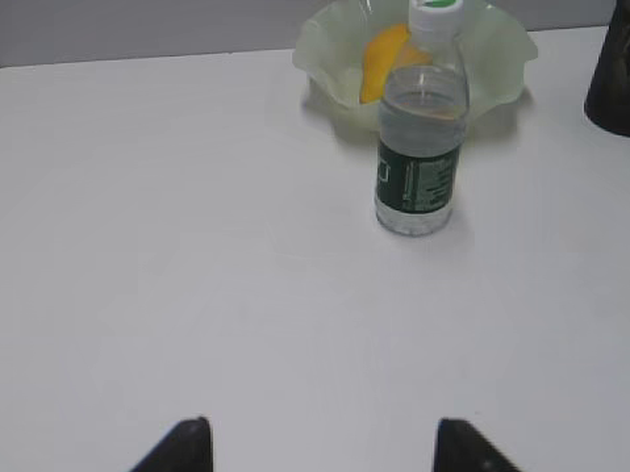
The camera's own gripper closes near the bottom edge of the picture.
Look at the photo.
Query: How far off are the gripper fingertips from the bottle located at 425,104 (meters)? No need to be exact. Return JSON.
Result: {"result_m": 0.34}
